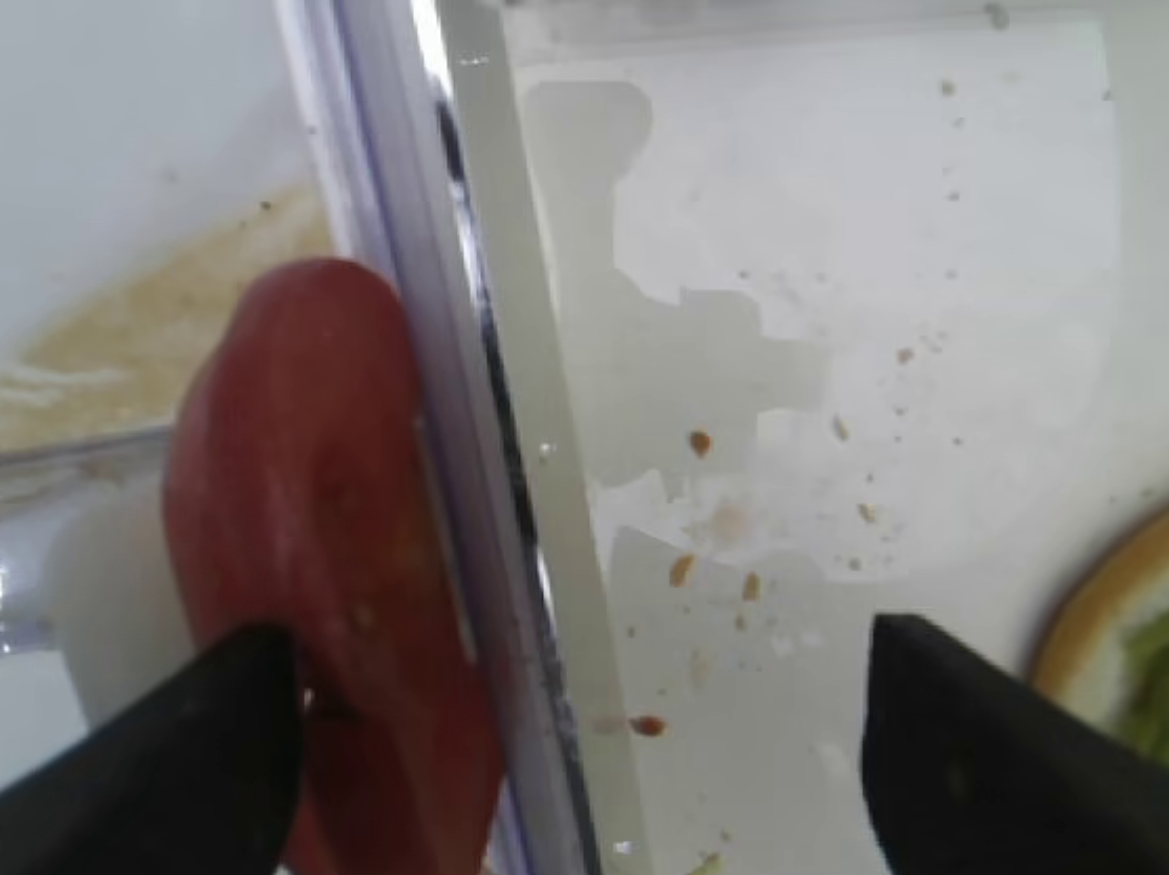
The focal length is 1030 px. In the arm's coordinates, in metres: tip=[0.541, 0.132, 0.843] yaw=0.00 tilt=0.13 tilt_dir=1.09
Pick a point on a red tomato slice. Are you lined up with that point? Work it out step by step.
Red tomato slice: at (294, 498)
Where the gripper would land: (557, 530)
Offset right in the image ~ -0.032 m
Offset up in the image ~ 0.024 m
Image right, in the arm's axes = (cos(yaw), sin(yaw)) = (cos(0.00), sin(0.00)) = (1.000, 0.000)
Image up, in the arm's axes = (-sin(yaw), cos(yaw)) = (0.000, 1.000)
Move = offset right * image right + offset up * image up = -0.032 * (1.000, 0.000) + 0.024 * (0.000, 1.000) = (-0.032, 0.024) m
New position = tip + move = (0.541, 0.132) + (-0.032, 0.024) = (0.509, 0.156) m
Distance to move = sqrt((-0.032)**2 + 0.024**2) = 0.040 m
Lined up (within 0.02 m)? 0.040 >= 0.02, so no
